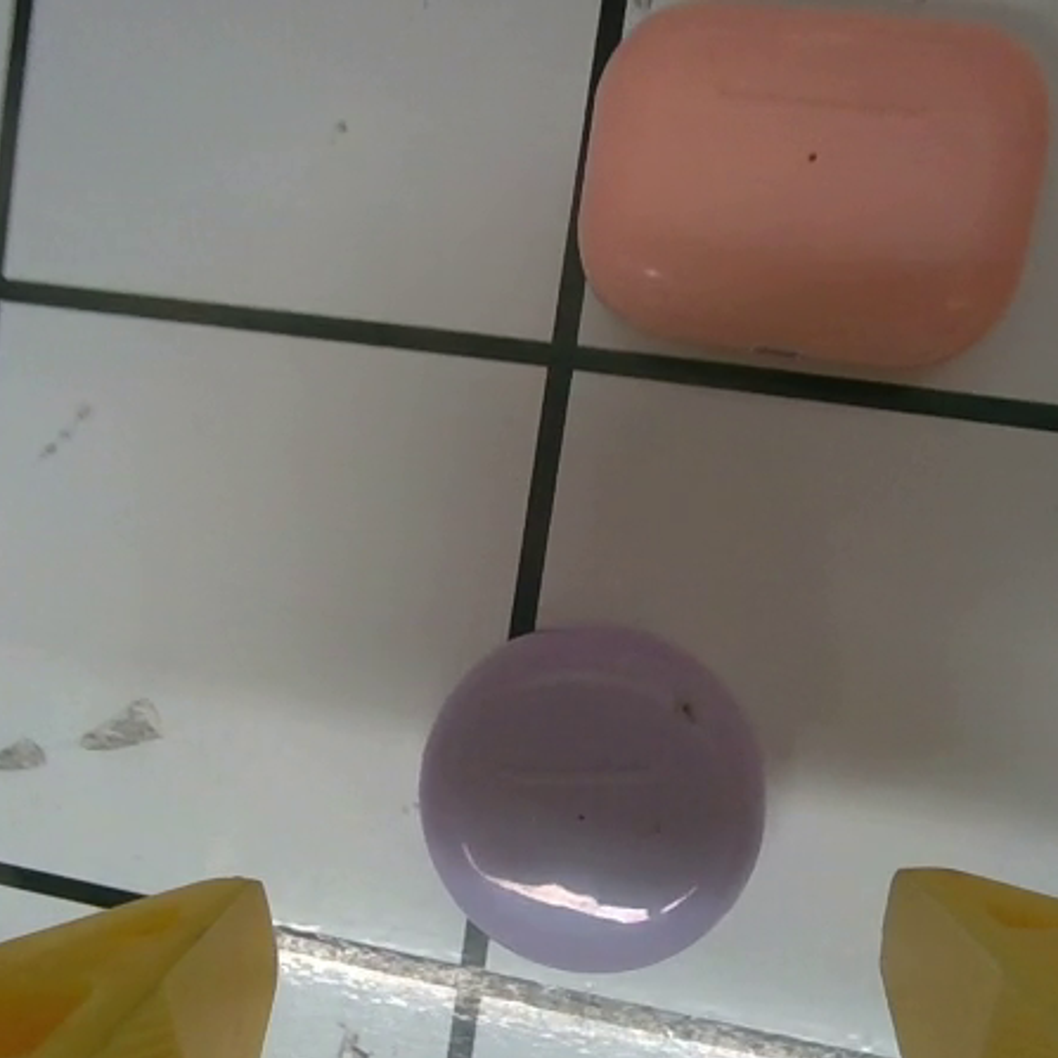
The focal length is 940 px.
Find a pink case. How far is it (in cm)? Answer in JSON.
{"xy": [810, 188], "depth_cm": 11.9}
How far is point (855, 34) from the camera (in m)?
0.12
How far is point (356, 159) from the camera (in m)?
0.15
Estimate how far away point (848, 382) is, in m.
0.14
